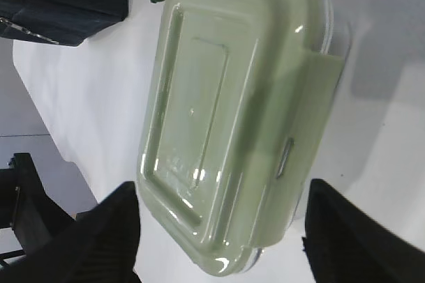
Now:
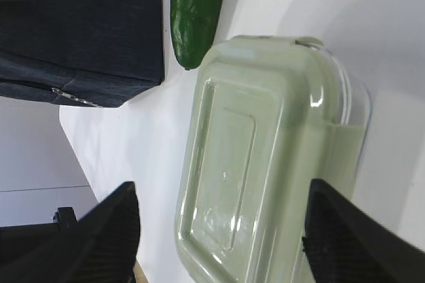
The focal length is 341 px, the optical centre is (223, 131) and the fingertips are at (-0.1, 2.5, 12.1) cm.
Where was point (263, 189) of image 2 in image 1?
[233, 125]
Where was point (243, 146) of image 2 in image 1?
[213, 79]
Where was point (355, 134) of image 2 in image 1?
[334, 64]
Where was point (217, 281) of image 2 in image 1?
[180, 219]
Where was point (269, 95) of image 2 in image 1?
[244, 21]
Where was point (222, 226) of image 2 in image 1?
[187, 165]
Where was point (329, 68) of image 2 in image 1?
out of view
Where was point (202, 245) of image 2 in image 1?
[165, 184]
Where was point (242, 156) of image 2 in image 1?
[212, 90]
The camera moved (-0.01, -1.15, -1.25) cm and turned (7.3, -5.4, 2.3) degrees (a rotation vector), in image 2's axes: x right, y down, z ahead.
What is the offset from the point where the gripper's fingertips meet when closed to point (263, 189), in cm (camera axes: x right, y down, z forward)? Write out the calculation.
Match in image 1: (233, 125)
Lens distortion: small
With the camera's turn undone = (233, 125) rotated by (-7.3, 5.4, -2.3) degrees = (266, 168)
Parallax in y = 168 - 189 = -21 px
Pixels from centre = 168 - 131 = 37 px
Depth = (focal length * move down - pixels from centre * move ahead) / parallax = (341 * (-1.15) - 37 * (-1.25)) / (-21) = (-392.15 - (-46.25)) / (-21) = -345.9 / (-21) = 16.5 cm
Right of the camera = (x - centre x) * depth / focal length = (263 - 223) * 16.5 / 341 = 1.9 cm
Down from the camera = (y - centre y) * depth / focal length = (189 - 131) * 16.5 / 341 = 2.8 cm
From the fingertips = (right, down, depth) - fingertips = (1.9, 2.8, 16.5) - (-0.1, 2.5, 12.1) = (2.0, 0.3, 4.4) cm
Is that point where the fingertips would close? no
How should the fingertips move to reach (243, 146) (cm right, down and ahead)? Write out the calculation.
Match in image 1: (213, 79)
Lens distortion: small
With the camera's turn undone = (213, 79) rotated by (-7.3, 5.4, -2.3) degrees = (244, 123)
Parallax in y = 123 - 146 = -23 px
Pixels from centre = 123 - 131 = -8 px
Depth = (focal length * move down - pixels from centre * move ahead) / parallax = (341 * (-1.15) - (-8) * (-1.25)) / (-23) = (-392.15 - 10) / (-23) = -402.15 / (-23) = 17.5 cm
Right of the camera = (x - centre x) * depth / focal length = (243 - 223) * 17.5 / 341 = 1.0 cm
Down from the camera = (y - centre y) * depth / focal length = (146 - 131) * 17.5 / 341 = 0.8 cm
From the fingertips = (right, down, depth) - fingertips = (1.0, 0.8, 17.5) - (-0.1, 2.5, 12.1) = (1.1, -1.7, 5.4) cm
Is that point where the fingertips would close? no
